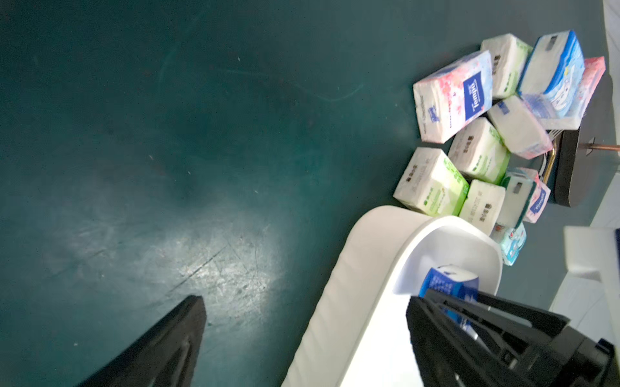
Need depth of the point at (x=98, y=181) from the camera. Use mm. Approximately 112 mm.
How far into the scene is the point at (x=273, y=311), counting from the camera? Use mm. Approximately 177 mm.
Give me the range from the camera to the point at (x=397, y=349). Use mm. Approximately 262 mm.
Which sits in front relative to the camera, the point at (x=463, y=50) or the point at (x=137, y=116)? The point at (x=137, y=116).
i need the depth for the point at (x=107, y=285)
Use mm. Approximately 124 mm.
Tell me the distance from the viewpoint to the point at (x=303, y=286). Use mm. Approximately 185 mm.
